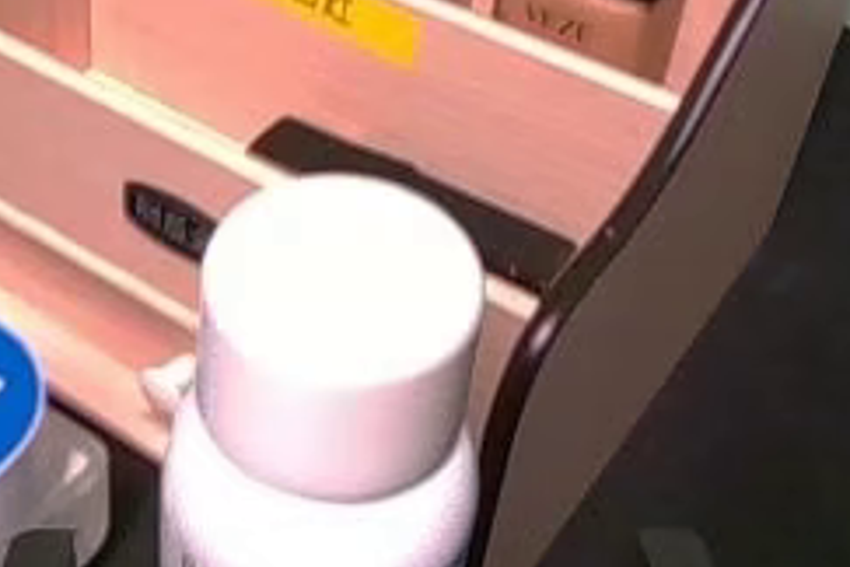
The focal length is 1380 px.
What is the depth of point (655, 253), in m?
0.276
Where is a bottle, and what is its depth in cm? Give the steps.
Position in the image: (320, 481)
Opposite edges: (161, 526), (465, 532)
Size in pixels = sqrt((465 - 161)**2 + (532 - 526)**2) = 304 px
Physical size ~ 4.0 cm
Distance = focal length * physical size / size in pixels = 1380 * 4.0 / 304 = 18.2 cm
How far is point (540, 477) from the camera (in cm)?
27.3
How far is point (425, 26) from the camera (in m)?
0.300
